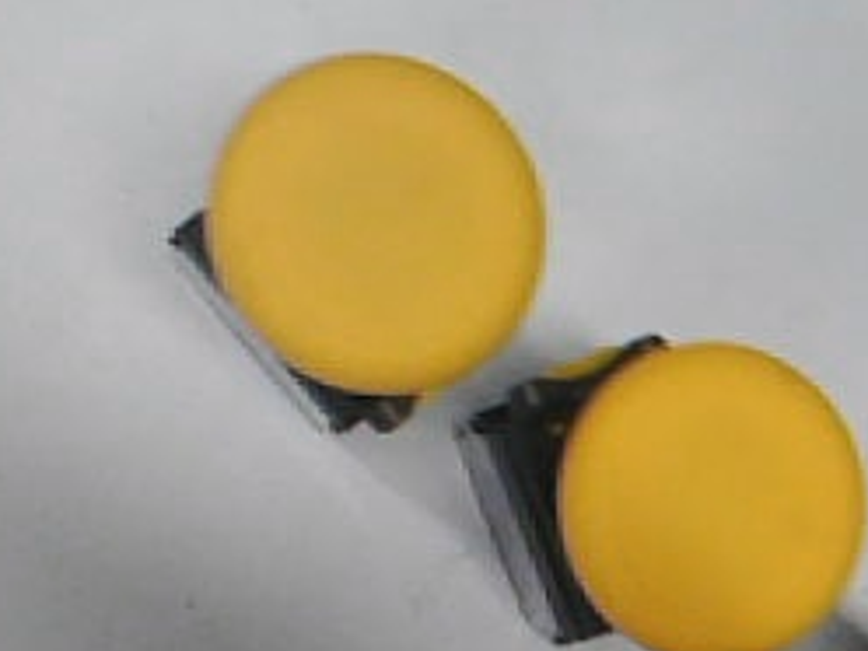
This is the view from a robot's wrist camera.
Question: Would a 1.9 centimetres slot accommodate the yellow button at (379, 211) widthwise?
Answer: no

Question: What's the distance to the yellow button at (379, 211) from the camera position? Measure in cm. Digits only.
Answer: 19.3

